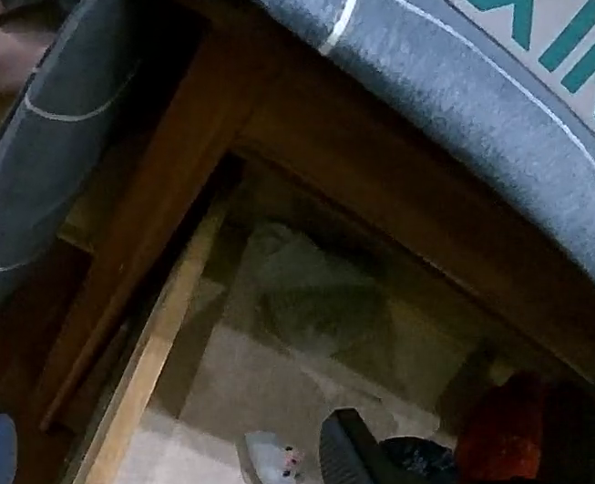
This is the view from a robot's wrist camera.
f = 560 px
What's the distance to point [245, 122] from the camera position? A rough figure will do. 21 centimeters
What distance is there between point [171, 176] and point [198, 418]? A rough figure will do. 14 centimeters
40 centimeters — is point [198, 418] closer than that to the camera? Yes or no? yes
